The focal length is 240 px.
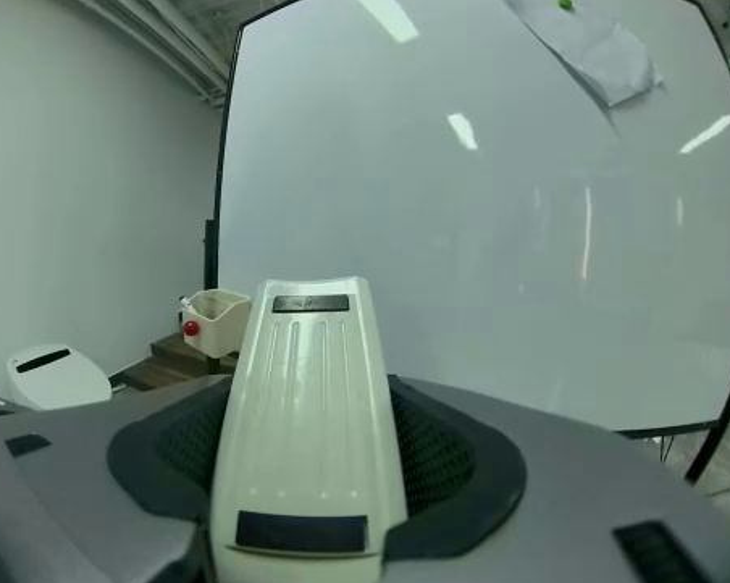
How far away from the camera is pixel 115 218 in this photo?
1093 mm

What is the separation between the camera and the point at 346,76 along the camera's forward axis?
348mm

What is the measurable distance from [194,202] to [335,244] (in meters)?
2.319

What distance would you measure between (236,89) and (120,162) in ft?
5.073

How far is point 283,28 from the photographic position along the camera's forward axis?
35.2 centimetres

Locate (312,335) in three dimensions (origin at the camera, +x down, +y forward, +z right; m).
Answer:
(0.017, 0.093, -0.020)

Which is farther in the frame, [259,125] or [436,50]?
[259,125]

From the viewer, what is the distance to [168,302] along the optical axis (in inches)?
69.55

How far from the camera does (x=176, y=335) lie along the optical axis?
187.1cm

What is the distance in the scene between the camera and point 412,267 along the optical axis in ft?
1.264

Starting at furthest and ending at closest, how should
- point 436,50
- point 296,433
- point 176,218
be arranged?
point 176,218 → point 436,50 → point 296,433

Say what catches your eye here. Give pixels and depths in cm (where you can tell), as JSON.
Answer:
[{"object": "whiteboard", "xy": [488, 197], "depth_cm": 33.4}, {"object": "white cloth", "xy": [585, 42]}]

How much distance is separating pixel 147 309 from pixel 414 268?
2.170 metres

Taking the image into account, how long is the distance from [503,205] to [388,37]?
1.186ft

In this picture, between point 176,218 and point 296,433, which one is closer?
point 296,433

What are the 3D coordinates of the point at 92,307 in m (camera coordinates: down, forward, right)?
(0.189, 1.016, -1.753)

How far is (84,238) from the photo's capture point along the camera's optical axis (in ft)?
2.896

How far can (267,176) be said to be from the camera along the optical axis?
431mm
